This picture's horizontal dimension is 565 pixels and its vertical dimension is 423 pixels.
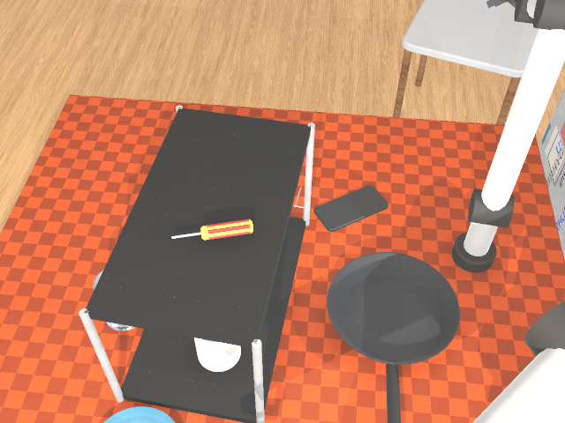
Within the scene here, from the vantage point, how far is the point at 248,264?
3.090 ft

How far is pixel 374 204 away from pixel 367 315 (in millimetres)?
276

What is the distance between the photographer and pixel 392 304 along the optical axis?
1216 mm

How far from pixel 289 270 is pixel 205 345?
268 millimetres

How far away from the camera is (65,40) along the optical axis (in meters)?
3.045

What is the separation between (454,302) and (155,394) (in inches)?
21.80

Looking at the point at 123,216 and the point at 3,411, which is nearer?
the point at 3,411

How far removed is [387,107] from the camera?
2733 mm

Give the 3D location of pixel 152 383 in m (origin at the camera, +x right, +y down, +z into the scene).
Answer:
(-0.222, 0.294, 1.096)

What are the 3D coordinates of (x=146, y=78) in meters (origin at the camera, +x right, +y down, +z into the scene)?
(-0.601, -0.589, 2.855)

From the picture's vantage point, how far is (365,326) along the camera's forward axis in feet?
3.885

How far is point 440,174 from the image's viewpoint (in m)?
1.447

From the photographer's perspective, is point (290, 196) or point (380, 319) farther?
point (380, 319)

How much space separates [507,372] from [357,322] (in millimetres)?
273

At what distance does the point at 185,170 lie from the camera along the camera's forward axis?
1.068 m

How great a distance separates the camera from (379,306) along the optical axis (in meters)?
1.213

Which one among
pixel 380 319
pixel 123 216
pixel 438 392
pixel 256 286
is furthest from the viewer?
pixel 123 216
